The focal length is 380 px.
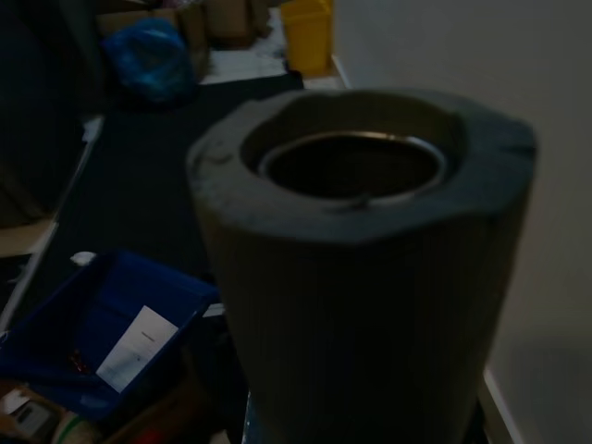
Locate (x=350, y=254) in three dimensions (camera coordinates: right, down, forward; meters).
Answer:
(0.009, 0.006, 0.062)

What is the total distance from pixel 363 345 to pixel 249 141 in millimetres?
50

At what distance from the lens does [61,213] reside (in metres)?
1.209

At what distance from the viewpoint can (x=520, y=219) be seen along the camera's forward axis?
69mm

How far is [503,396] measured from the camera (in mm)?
638

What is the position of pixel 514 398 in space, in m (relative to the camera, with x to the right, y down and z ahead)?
(0.347, 0.285, 0.605)

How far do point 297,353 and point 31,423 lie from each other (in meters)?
0.835

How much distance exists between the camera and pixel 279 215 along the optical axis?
0.066 m

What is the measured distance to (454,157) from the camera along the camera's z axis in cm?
8.6

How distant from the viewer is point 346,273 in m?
0.064

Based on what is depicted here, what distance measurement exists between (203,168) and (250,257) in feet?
0.076

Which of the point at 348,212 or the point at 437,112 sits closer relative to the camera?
the point at 348,212

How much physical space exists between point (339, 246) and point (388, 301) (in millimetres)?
15

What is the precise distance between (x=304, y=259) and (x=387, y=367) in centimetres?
3.1

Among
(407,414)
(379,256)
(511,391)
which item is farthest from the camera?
(511,391)

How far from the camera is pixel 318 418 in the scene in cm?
8.6

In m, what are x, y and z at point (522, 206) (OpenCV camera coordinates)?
(0.040, -0.002, 0.067)

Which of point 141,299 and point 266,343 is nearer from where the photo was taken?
point 266,343

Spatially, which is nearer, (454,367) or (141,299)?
(454,367)

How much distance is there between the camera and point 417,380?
79mm

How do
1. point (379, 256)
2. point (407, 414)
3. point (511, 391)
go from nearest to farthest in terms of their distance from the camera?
1. point (379, 256)
2. point (407, 414)
3. point (511, 391)

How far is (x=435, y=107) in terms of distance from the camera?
0.090 m

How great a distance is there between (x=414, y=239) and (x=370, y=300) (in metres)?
0.014
